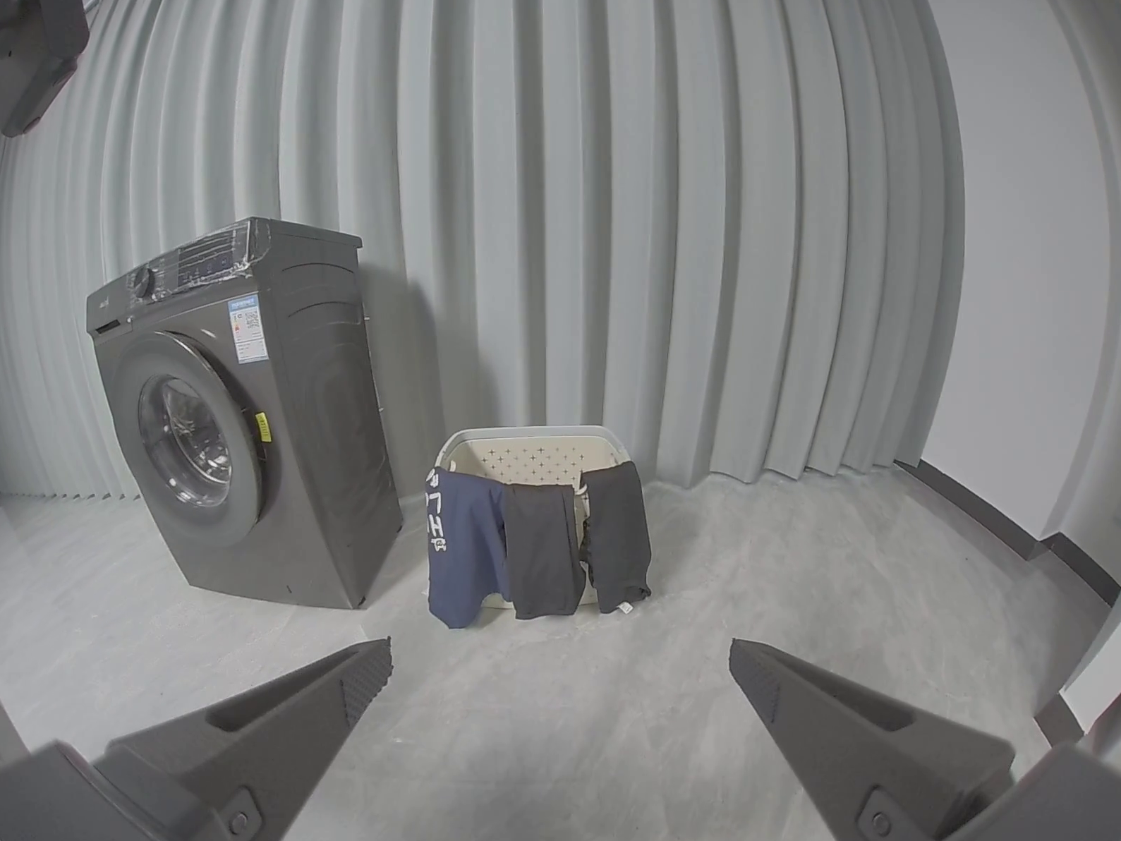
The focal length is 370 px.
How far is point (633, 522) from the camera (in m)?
0.68
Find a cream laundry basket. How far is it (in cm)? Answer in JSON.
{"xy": [510, 454], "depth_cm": 90.2}
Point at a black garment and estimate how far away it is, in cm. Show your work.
Pixel: (618, 552)
Opposite edges: (583, 542), (648, 532)
Size in pixels = √((648 − 583)² + (542 − 532)²) = 66 px
True size ≈ 12.8 cm
Depth = focal length × true size / size in pixels = 370 × 12.8 / 66 = 71.8 cm
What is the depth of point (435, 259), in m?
0.90
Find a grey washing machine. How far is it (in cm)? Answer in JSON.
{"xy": [233, 353], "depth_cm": 50.2}
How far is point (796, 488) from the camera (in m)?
1.27
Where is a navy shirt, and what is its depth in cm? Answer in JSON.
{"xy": [468, 548], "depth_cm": 65.8}
